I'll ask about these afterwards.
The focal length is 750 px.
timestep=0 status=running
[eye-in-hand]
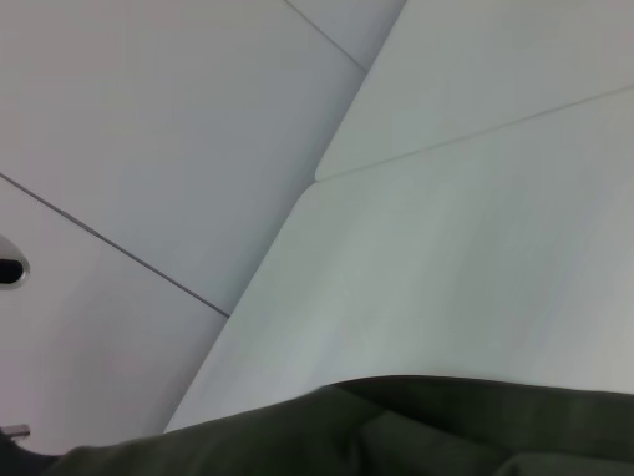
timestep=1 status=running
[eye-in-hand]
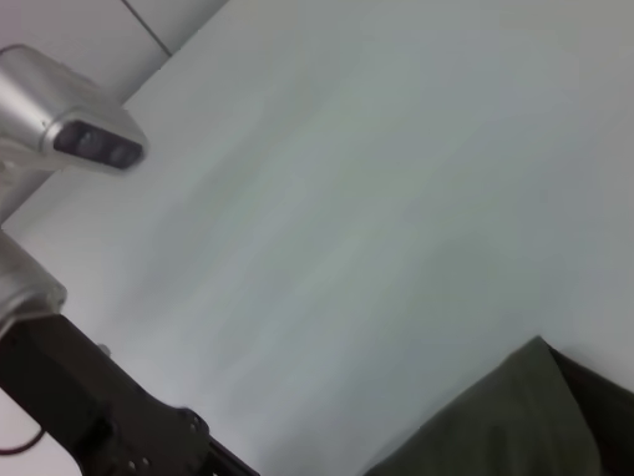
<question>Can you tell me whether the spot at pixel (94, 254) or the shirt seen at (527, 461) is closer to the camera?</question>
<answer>The shirt seen at (527, 461)</answer>
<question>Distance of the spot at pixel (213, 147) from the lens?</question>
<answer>66.0 centimeters</answer>
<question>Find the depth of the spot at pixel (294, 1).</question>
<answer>74.3 centimeters</answer>
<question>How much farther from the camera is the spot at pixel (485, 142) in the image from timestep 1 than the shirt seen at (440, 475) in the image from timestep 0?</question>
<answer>7.5 centimeters</answer>
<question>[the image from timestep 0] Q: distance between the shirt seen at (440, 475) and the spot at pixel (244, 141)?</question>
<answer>66.2 centimeters</answer>
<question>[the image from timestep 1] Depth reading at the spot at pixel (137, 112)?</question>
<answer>77.1 centimeters</answer>
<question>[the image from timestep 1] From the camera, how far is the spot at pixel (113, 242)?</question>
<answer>65.3 centimeters</answer>
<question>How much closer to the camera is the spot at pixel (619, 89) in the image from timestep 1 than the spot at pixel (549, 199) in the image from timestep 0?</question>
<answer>8.7 centimeters</answer>
